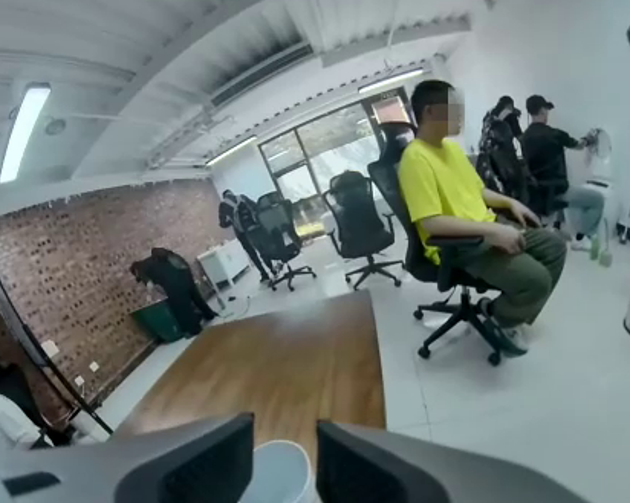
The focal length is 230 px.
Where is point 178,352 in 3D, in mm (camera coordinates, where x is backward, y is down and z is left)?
(-2287, 1168, 1637)

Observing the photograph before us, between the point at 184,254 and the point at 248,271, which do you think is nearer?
the point at 184,254

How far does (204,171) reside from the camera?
5027 millimetres

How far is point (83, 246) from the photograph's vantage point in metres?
2.13

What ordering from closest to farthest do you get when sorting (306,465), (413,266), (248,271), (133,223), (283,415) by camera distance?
1. (306,465)
2. (283,415)
3. (413,266)
4. (133,223)
5. (248,271)

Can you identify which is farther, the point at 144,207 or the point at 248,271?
the point at 248,271

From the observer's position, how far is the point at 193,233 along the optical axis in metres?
4.20

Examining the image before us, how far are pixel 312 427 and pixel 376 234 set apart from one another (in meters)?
2.13

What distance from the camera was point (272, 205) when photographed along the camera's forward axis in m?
2.69

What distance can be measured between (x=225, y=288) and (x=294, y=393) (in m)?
4.21

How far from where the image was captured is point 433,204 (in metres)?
0.93

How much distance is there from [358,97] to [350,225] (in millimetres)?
3635

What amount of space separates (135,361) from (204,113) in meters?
3.63

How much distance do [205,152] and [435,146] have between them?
4976 mm

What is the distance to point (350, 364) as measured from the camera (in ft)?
1.23

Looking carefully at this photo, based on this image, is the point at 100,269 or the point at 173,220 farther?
the point at 173,220

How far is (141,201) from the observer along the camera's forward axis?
3.26 meters

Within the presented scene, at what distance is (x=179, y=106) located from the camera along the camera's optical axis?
8.962ft

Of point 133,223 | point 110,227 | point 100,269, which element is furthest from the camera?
point 133,223

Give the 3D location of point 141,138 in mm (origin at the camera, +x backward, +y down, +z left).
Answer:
(-2834, -1820, 2496)

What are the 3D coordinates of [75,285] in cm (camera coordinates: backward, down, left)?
(-189.4, 25.9, 281.6)

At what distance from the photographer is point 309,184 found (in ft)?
16.52

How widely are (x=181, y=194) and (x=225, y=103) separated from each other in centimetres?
229.6
